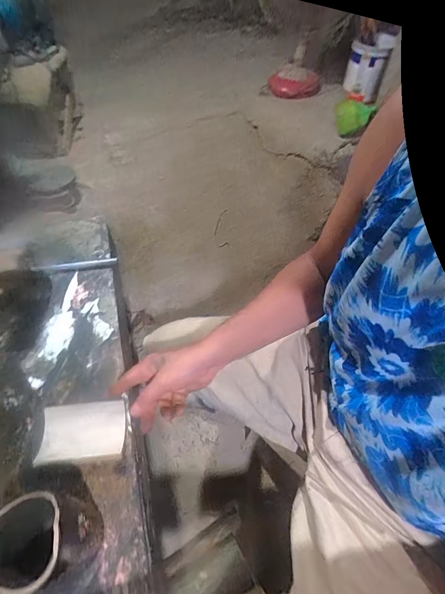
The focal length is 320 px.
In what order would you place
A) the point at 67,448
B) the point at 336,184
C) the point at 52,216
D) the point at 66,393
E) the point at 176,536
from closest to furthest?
the point at 67,448, the point at 66,393, the point at 176,536, the point at 52,216, the point at 336,184

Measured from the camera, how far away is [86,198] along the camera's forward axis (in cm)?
109.8

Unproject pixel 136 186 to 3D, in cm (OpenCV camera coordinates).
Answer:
(-34.2, -44.2, 129.3)

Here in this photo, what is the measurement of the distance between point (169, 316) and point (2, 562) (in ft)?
2.662

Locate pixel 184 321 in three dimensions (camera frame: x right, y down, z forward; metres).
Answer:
(-0.075, 0.048, 0.631)

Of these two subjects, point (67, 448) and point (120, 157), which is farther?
point (120, 157)

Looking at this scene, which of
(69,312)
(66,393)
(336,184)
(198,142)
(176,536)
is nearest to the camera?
(66,393)

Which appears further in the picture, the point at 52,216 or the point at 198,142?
the point at 198,142

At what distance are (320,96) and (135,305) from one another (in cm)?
116.3

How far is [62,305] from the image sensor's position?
576 millimetres

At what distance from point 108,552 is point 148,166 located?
1303mm

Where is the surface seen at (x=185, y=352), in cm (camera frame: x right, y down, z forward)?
(-5.1, 7.6, 44.2)

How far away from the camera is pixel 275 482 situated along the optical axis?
2.915ft

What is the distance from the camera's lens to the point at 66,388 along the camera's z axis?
0.495 metres

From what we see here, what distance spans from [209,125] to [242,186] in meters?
0.303

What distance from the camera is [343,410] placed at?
39.4 cm

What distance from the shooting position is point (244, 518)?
2.749 ft

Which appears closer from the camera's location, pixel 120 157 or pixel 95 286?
pixel 95 286

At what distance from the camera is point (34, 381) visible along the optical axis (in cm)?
50.0

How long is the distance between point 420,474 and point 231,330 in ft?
0.834

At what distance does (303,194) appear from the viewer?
3.971 ft

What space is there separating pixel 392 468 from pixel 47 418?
437 mm

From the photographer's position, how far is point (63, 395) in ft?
1.602
